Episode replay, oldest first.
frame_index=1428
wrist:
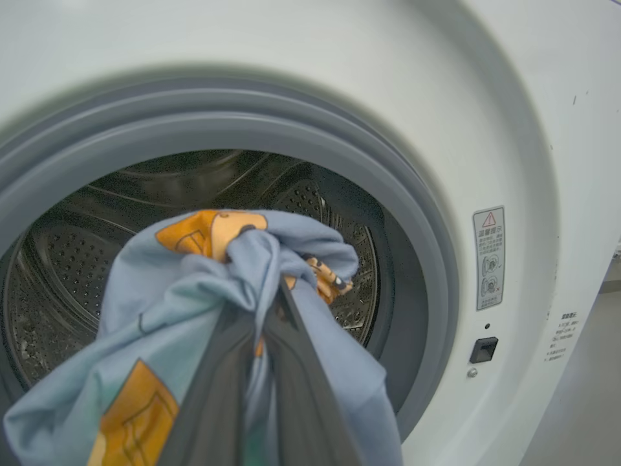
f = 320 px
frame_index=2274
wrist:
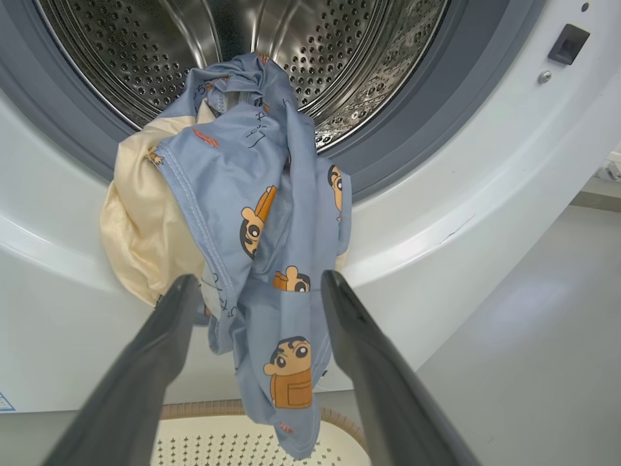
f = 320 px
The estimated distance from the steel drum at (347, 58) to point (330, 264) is 379 mm.
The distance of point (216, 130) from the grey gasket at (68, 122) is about 85 mm.
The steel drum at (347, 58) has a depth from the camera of 471 mm.
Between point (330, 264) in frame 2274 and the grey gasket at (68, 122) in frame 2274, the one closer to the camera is the grey gasket at (68, 122) in frame 2274.
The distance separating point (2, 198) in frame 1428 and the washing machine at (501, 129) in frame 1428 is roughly 240 mm.
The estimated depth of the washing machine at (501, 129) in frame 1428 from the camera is 187 mm.
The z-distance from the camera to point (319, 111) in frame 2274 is 496 mm.
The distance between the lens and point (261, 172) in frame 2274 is 184 mm.
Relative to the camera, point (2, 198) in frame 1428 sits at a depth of 98 mm.
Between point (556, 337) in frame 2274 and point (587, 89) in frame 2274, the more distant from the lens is point (556, 337) in frame 2274.
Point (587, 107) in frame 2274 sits 230 mm from the camera.
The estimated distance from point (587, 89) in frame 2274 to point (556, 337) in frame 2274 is 617 mm.
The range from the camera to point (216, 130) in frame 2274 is 198 mm.
